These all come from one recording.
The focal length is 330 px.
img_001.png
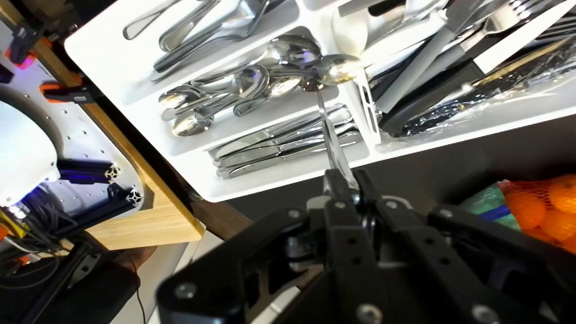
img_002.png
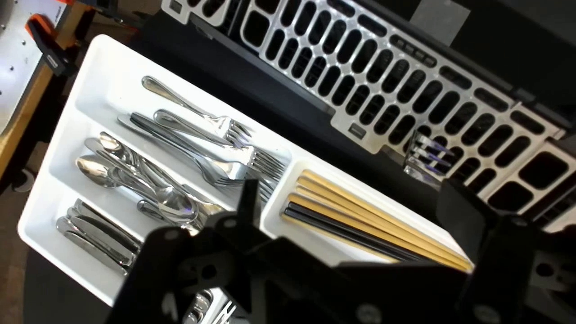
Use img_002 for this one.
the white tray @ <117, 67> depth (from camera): 411 mm
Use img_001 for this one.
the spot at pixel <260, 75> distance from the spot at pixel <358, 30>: 113 mm
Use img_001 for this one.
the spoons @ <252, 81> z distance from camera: 378 mm
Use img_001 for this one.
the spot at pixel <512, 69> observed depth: 314 mm
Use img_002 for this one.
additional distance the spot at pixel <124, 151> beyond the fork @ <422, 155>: 199 mm
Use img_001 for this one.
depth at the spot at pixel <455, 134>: 362 mm
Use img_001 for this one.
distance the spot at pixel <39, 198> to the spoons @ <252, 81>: 459 mm
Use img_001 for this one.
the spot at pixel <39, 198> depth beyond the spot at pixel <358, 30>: 234 mm
